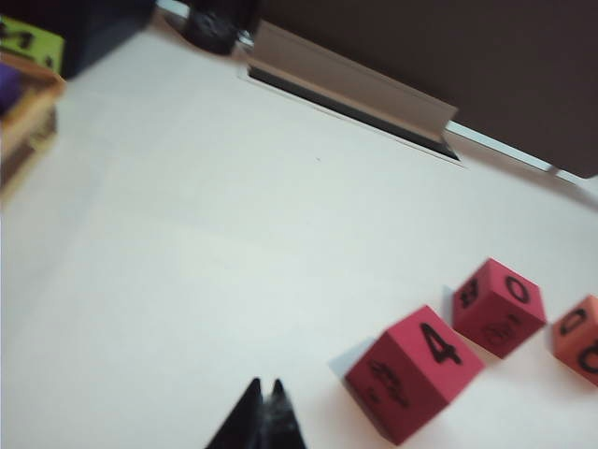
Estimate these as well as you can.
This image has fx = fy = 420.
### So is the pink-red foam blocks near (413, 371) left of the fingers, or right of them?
right

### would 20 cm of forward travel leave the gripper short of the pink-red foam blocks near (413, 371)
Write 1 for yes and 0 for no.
0

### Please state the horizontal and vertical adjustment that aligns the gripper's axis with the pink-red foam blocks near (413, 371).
right 6.7 cm / down 10.4 cm

